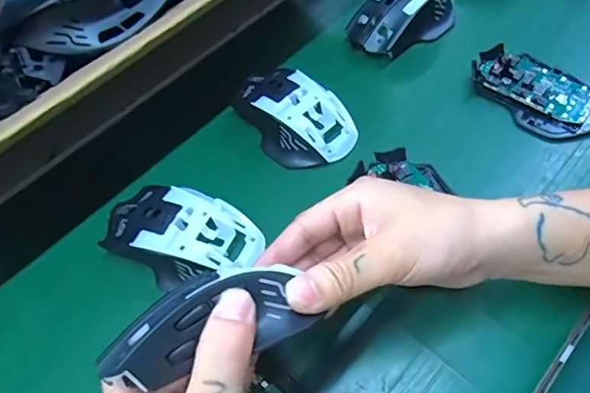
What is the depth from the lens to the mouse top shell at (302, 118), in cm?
40.8
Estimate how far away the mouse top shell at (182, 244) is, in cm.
35.2
